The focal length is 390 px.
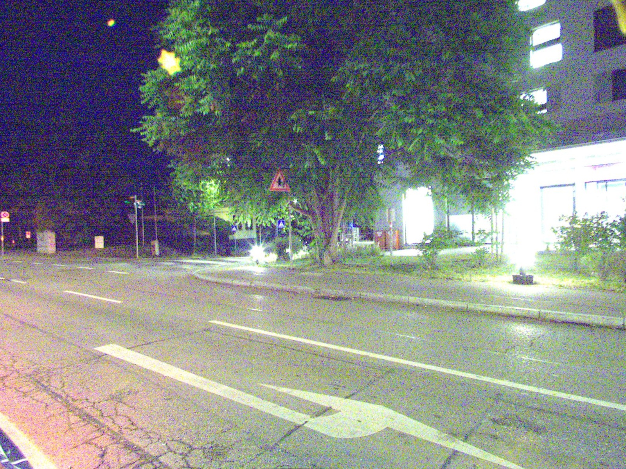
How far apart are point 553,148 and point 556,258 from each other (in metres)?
5.23

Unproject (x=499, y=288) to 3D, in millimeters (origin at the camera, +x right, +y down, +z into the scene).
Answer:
(3825, 1082, 8195)

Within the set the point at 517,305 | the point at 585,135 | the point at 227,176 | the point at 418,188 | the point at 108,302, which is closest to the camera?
the point at 517,305

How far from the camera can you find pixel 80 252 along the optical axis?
1143 inches

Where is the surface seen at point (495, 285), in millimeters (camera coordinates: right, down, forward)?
(3894, 1074, 8529)

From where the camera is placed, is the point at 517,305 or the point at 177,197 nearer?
the point at 517,305

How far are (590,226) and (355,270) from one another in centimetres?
616

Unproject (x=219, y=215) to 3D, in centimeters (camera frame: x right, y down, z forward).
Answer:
(-1033, -203, 4260)

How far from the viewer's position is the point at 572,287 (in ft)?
26.5

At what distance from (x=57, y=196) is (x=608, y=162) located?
106 feet

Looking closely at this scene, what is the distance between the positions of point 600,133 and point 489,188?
35.6 feet

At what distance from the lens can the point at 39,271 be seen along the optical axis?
15860 millimetres

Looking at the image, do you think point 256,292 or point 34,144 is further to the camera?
point 34,144

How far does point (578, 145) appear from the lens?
51.2ft

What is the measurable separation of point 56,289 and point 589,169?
20983 mm

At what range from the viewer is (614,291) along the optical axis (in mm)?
7630

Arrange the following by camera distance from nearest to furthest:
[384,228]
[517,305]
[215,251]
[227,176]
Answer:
[517,305], [227,176], [384,228], [215,251]

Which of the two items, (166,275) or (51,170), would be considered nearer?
(166,275)

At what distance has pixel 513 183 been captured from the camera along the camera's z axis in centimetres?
1238

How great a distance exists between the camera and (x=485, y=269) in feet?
36.4

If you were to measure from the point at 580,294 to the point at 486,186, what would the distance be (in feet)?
13.4

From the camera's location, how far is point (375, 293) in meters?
8.28

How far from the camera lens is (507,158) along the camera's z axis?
11.4 m
